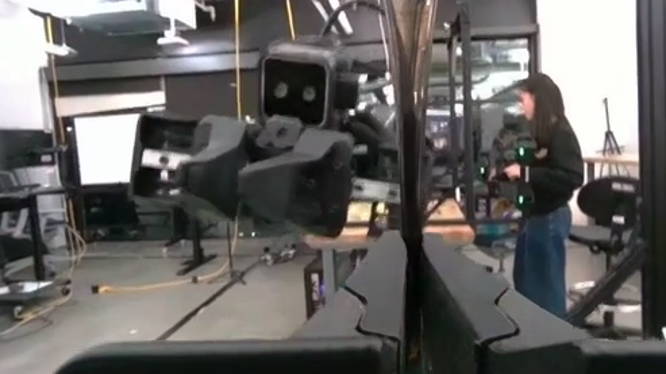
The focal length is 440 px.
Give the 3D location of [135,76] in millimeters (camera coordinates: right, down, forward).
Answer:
(-2208, -1251, 5089)

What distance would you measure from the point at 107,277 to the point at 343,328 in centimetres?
468.5

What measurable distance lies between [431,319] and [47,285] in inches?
169.73

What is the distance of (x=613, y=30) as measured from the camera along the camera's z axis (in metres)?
3.876

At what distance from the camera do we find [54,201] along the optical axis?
14.961 feet

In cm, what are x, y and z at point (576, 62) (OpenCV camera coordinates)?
(249.1, -127.4, 422.9)

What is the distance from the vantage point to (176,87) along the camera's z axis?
5.049 meters

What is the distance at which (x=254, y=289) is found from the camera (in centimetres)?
366.6

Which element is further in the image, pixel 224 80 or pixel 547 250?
pixel 224 80

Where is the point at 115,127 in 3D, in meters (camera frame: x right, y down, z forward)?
(-2.380, -0.657, 5.005)

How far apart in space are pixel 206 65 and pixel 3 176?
226.9 cm

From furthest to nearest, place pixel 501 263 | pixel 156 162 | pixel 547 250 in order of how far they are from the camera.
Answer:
pixel 501 263
pixel 547 250
pixel 156 162

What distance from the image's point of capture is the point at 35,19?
4397mm

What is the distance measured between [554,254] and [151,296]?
10.082ft

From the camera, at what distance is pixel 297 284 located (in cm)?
369.2

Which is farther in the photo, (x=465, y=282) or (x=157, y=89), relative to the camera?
(x=157, y=89)

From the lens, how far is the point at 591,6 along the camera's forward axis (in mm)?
4044

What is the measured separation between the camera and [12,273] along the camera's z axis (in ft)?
13.158

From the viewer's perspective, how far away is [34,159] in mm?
3594

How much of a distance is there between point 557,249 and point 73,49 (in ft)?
17.360

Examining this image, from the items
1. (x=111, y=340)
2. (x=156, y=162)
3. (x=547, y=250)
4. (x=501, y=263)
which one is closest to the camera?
(x=156, y=162)

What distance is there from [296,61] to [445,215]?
2074mm

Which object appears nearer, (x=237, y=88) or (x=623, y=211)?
(x=623, y=211)
